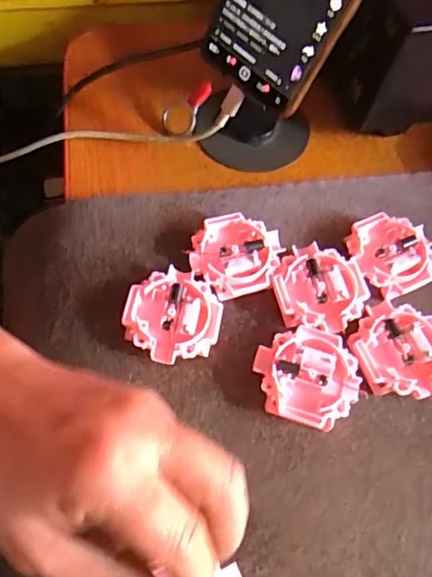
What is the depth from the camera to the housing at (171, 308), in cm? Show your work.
Edges: (121, 316), (222, 315)
True span across the line of sight: about 5.7 cm
Apparent span = sqrt((222 - 121)^2 + (316 - 315)^2) = 101 px
Focal length: about 540 px
Depth = focal length * true span / apparent span = 540 * 5.7 / 101 = 30.5 cm
